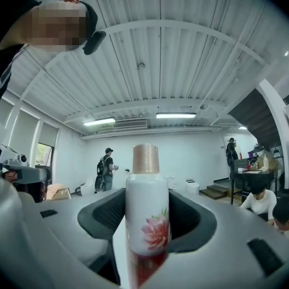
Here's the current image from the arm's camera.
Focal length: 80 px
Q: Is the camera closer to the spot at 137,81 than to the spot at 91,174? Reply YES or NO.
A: YES
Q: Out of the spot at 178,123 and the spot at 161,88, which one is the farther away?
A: Of the two, the spot at 178,123 and the spot at 161,88, the farther is the spot at 178,123.
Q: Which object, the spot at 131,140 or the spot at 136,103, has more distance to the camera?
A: Of the pair the spot at 131,140 and the spot at 136,103, the one farther out is the spot at 131,140.
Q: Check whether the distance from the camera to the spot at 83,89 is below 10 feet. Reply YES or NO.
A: YES
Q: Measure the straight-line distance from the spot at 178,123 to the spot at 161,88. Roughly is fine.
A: The actual distance between the spot at 178,123 and the spot at 161,88 is close to 6 feet.
